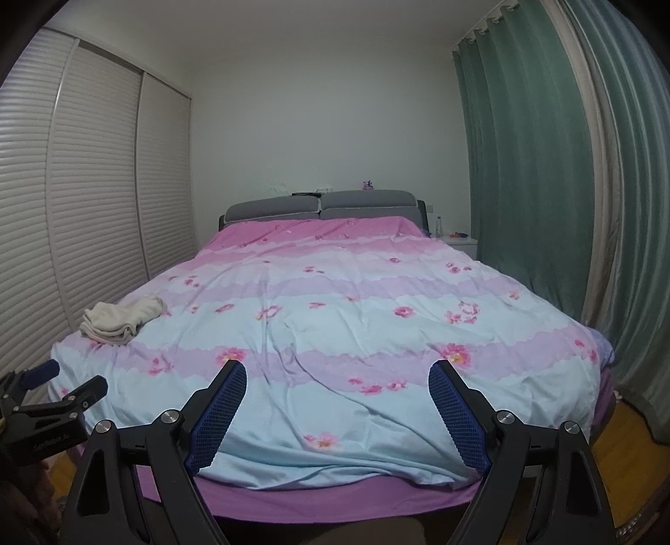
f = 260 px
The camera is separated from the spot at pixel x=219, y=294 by 890 millimetres.
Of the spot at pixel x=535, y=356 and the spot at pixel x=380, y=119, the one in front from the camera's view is the spot at pixel x=535, y=356.
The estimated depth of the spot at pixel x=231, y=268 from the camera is 1140 millimetres.
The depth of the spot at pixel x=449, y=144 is 2289 millimetres.
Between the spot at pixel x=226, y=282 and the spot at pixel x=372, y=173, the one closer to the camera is the spot at pixel x=226, y=282.
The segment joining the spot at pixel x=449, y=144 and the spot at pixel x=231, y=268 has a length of 2383 millimetres.
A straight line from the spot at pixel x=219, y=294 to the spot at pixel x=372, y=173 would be 2037 millimetres long.
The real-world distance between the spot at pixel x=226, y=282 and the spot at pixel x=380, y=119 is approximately 2229 millimetres.
